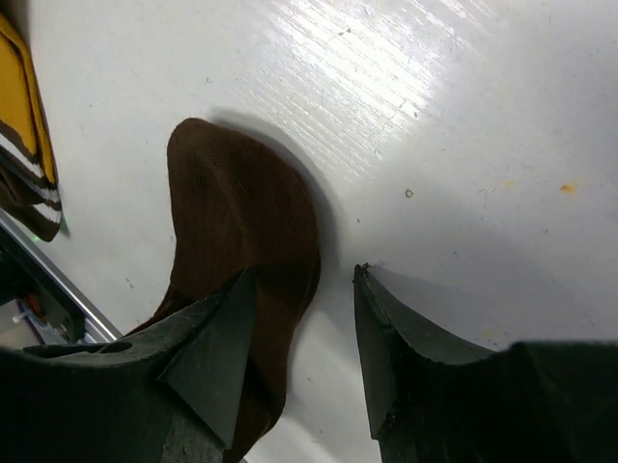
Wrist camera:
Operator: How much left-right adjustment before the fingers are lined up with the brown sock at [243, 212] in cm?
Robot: left by 2.2
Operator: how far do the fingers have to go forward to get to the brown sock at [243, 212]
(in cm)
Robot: 1.3
